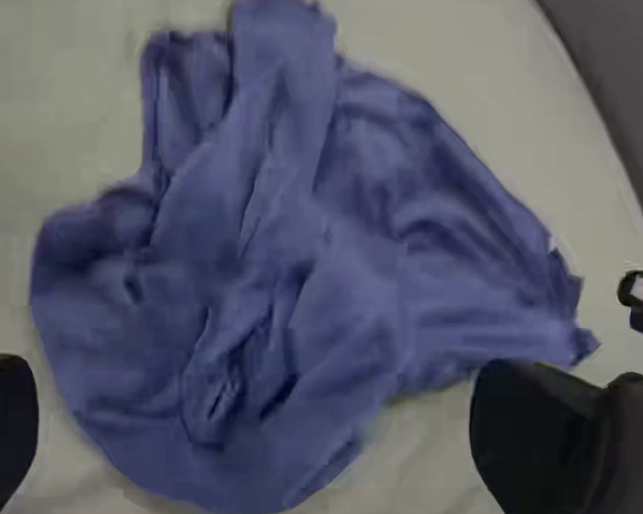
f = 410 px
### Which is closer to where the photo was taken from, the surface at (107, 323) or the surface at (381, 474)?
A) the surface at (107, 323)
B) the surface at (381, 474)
A)

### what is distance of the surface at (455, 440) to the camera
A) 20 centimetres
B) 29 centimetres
B)

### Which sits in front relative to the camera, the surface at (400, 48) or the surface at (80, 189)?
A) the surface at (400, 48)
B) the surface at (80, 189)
B)

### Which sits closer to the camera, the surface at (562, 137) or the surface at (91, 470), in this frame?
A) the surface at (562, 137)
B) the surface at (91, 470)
B)

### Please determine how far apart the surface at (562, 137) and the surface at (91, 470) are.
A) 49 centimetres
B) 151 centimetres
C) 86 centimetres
C)

